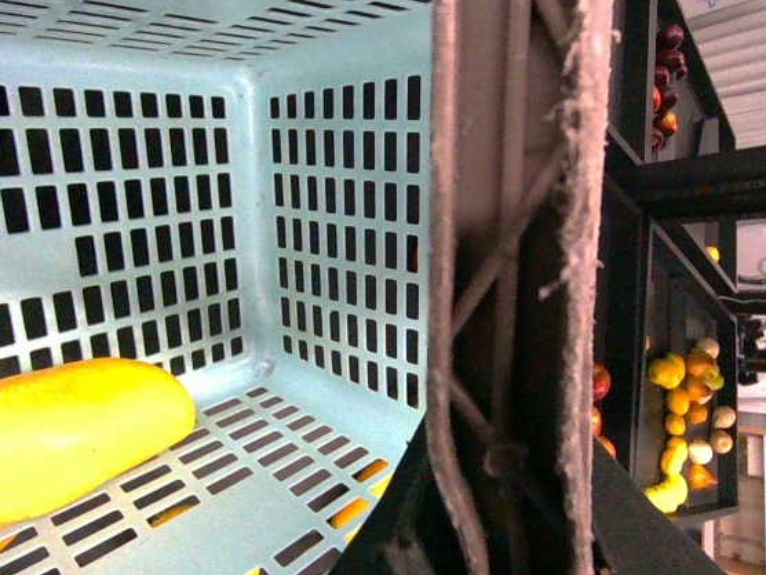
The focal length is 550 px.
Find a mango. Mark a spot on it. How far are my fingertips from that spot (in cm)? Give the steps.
Where the fingertips would meet: at (488, 382), depth ≈ 10.2 cm
Mango: at (83, 437), depth ≈ 25.2 cm
Ahead = object depth - fingertip depth = 25.2 - 10.2 = 15.0 cm
Right of the fingertips ≈ -17.4 cm
Down from the fingertips ≈ 5.8 cm
Straight-line distance = √(ahead² + right² + down²) = √(15.0² + (-17.4)² + 5.8²) = 23.7 cm
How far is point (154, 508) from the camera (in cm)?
26.3
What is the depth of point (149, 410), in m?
0.276
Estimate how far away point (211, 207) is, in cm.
33.5
